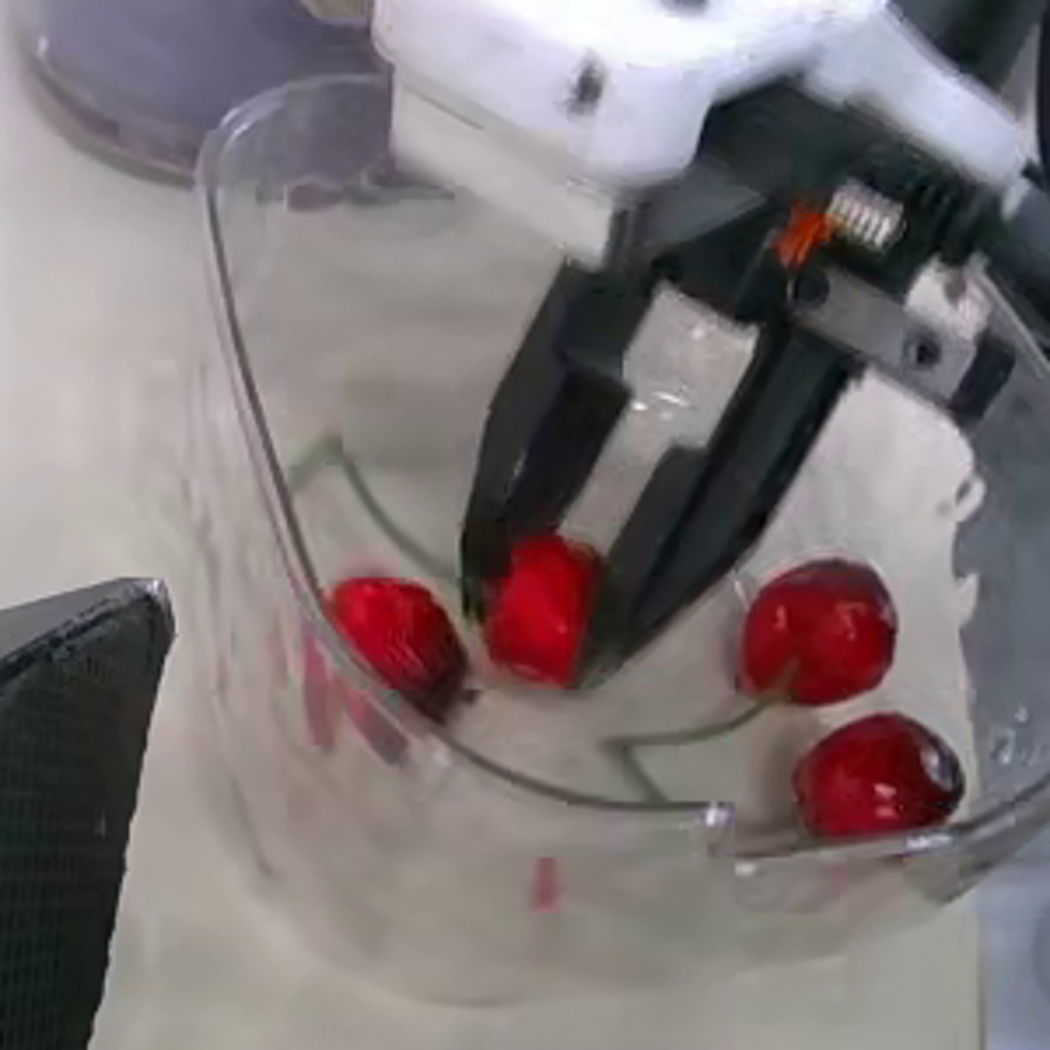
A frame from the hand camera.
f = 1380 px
The span of the cherry located at (880,775) along its longest direction is 28 millimeters.
Side to side, the width of the cherry located at (880,775) is about 20 millimeters.
